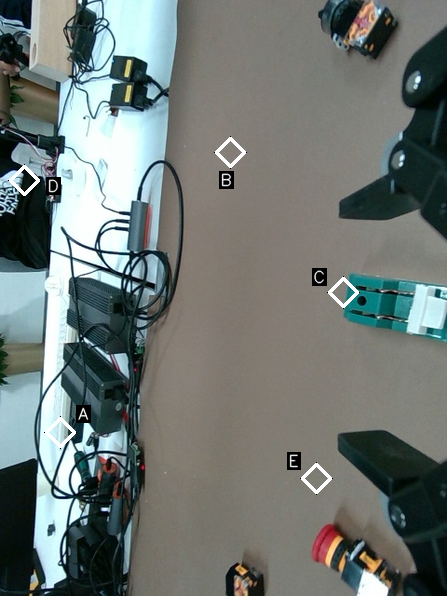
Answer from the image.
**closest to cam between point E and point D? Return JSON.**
{"result": "point E"}

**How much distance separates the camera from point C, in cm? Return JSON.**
{"result_cm": 37.6}

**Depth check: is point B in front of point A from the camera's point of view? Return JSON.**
{"result": true}

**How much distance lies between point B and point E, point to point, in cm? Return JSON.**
{"result_cm": 43.0}

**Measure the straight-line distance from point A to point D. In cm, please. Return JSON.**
{"result_cm": 107.5}

